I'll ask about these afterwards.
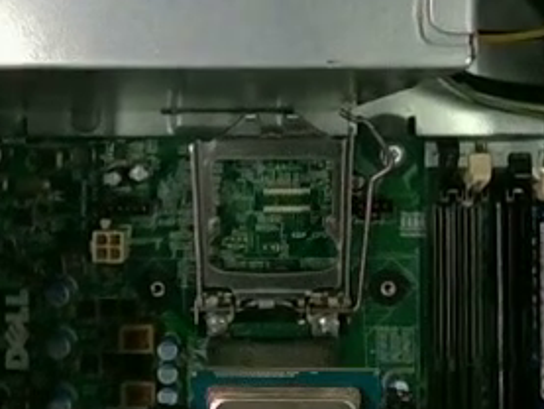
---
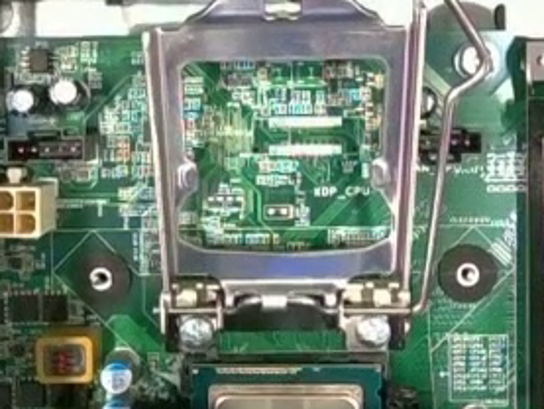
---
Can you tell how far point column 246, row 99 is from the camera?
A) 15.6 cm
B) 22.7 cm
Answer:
A
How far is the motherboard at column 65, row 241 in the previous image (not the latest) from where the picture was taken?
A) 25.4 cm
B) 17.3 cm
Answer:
A
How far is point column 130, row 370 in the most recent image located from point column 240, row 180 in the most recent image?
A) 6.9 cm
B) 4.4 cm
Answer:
B
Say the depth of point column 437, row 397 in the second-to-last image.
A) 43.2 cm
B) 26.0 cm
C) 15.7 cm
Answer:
B
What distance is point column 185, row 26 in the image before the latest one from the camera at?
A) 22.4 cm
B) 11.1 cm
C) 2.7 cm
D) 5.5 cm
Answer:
B
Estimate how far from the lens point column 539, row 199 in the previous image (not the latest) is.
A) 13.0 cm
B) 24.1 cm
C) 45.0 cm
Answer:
B
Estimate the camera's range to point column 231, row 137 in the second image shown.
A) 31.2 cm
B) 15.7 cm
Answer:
B
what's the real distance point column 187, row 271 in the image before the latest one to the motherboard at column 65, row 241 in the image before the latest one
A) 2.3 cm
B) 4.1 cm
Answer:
B
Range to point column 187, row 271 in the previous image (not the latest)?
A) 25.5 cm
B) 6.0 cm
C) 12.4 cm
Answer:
A
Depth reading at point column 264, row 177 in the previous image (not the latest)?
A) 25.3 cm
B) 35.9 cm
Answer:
A
